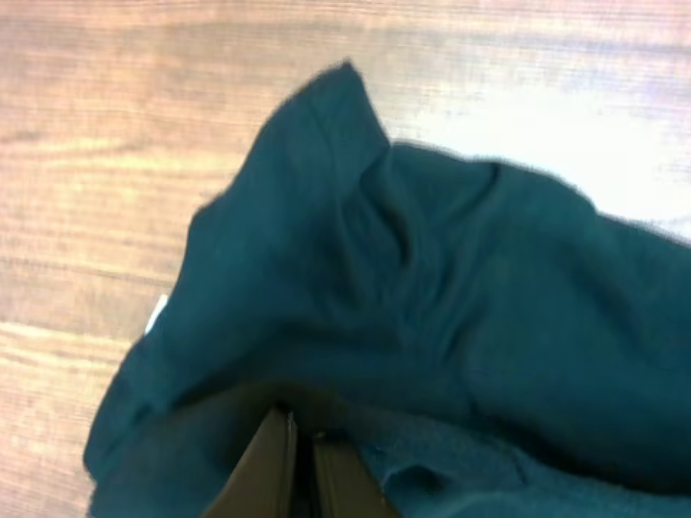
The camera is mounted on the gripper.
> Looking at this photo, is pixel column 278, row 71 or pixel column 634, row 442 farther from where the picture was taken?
Pixel column 278, row 71.
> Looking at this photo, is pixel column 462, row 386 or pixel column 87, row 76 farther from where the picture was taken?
Pixel column 87, row 76.
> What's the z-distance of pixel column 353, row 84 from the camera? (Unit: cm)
26.3 centimeters.
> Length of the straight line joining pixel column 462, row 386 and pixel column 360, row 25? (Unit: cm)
21.9 centimeters.
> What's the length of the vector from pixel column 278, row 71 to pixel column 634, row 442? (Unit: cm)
28.0 centimeters.
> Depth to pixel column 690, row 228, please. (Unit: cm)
26.3 centimeters.
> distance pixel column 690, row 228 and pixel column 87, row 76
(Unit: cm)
36.8 centimeters.
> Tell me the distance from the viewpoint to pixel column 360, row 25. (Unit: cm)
28.7 centimeters.
